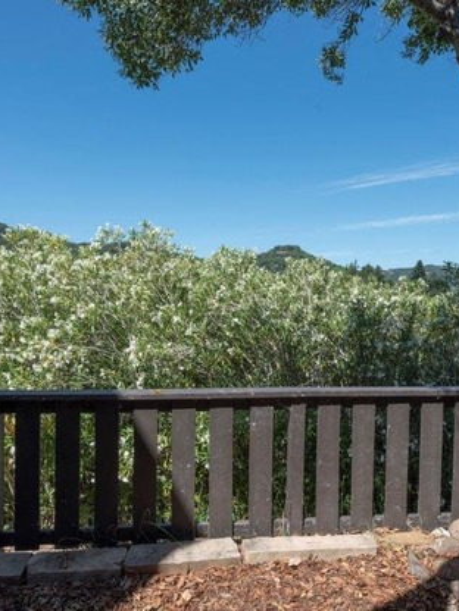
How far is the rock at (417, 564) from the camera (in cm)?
249.6
